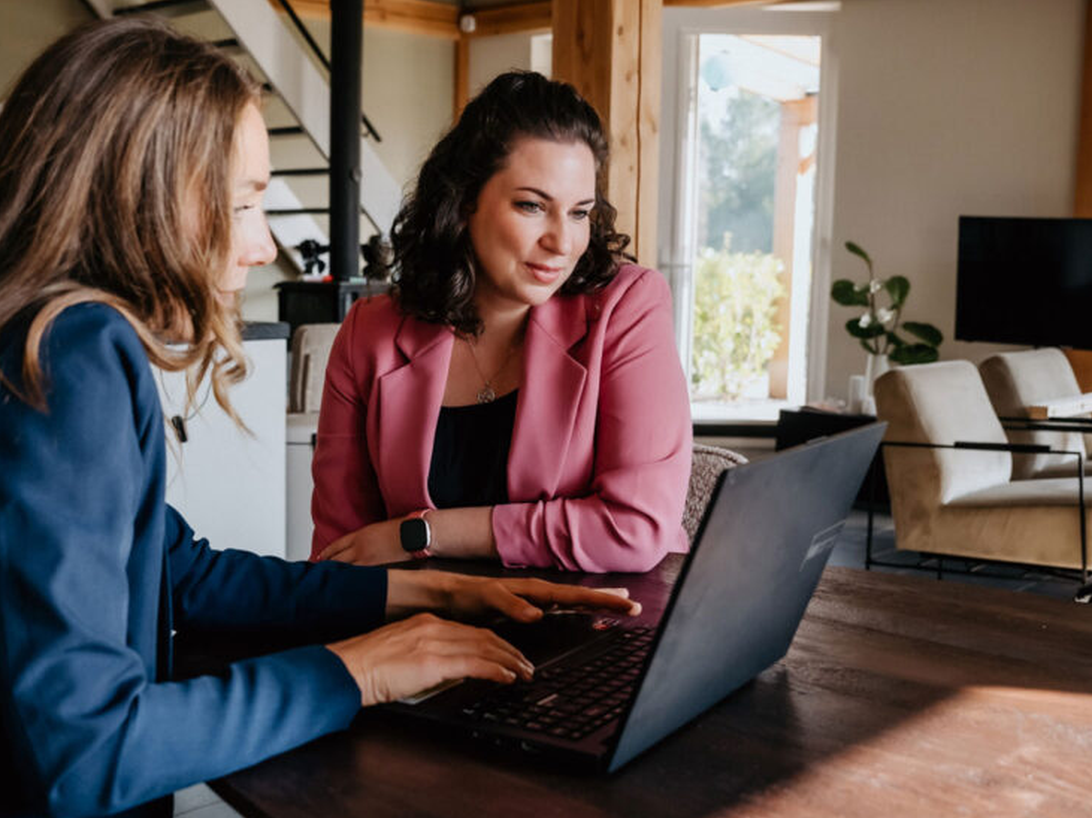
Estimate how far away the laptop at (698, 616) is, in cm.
103.3
